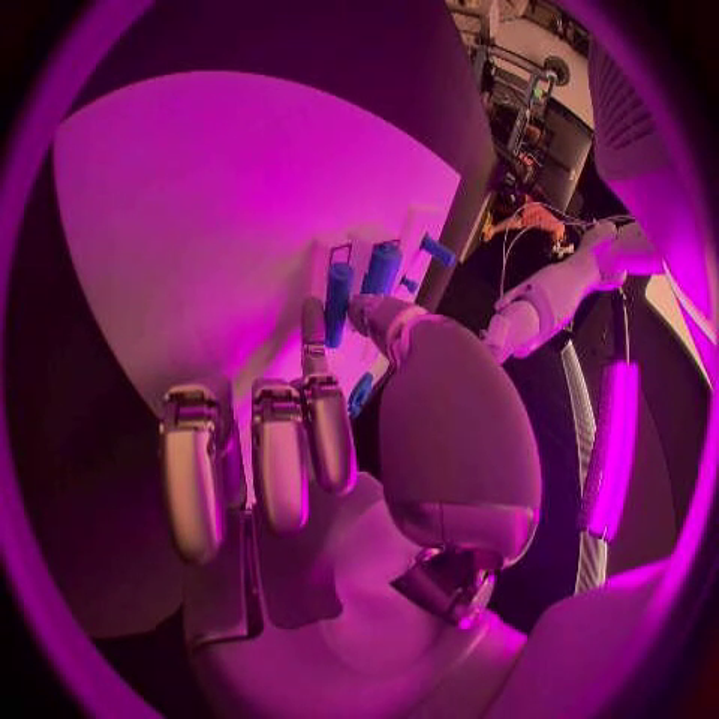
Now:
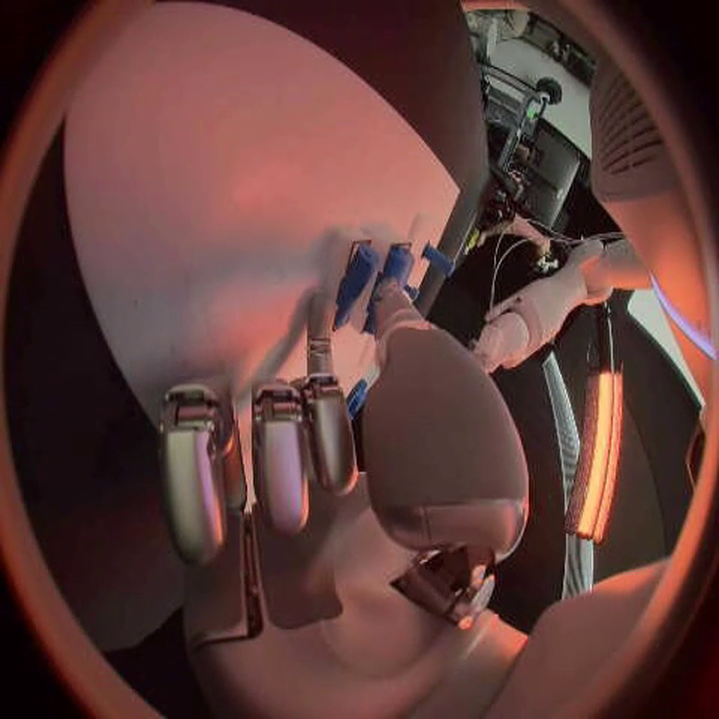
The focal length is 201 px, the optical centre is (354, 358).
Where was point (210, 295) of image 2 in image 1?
[203, 313]
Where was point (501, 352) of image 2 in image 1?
[511, 342]
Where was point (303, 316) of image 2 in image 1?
[293, 320]
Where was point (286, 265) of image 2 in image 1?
[271, 278]
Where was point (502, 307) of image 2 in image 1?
[511, 296]
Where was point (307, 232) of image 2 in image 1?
[288, 245]
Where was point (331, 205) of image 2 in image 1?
[310, 216]
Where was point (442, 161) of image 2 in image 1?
[435, 151]
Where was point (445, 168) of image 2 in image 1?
[440, 158]
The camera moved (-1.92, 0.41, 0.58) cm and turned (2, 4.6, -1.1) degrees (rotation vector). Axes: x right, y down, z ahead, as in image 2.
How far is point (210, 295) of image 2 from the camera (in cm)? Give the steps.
Same point in image 1: (203, 313)
Lens distortion: too large to triangulate
Depth by eye ≈ 6.5 cm
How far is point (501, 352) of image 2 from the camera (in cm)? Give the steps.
Same point in image 1: (511, 342)
Lens distortion: too large to triangulate
Depth by eye ≈ 33.4 cm
